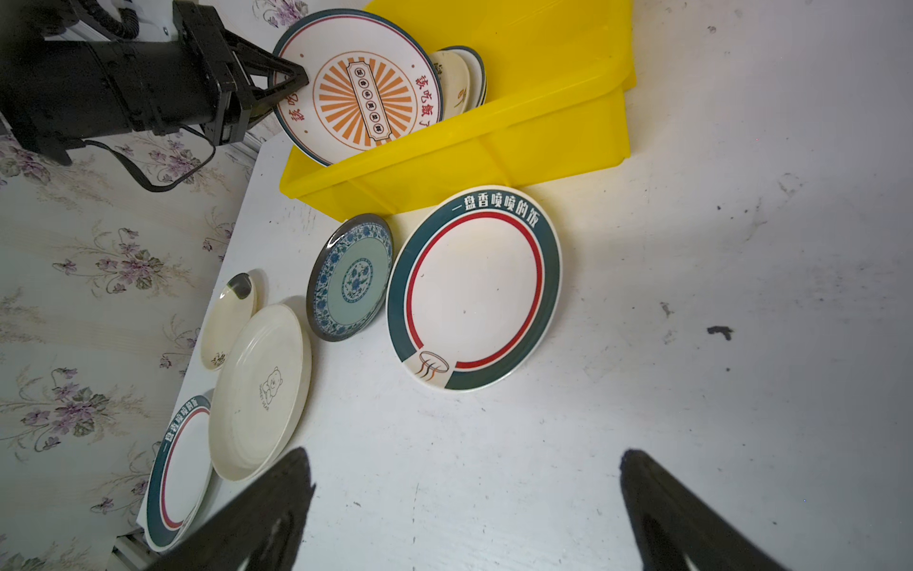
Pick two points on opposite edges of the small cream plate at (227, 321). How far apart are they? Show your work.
Actual span ≈ 15.3 cm
Edges: (200, 360), (253, 280)
Span in the image = sqrt((253 - 200)^2 + (360 - 280)^2) = 96 px
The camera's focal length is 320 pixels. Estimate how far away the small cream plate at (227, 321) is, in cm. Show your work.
Depth = focal length * actual span / span in the image = 320 * 15.3 / 96 = 51.0 cm
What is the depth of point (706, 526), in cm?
6.5
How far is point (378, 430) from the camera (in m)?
0.31
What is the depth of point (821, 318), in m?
0.17
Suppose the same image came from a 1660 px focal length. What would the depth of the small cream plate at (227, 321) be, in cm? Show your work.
Depth = focal length * actual span / span in the image = 1660 * 15.3 / 96 = 264.6 cm
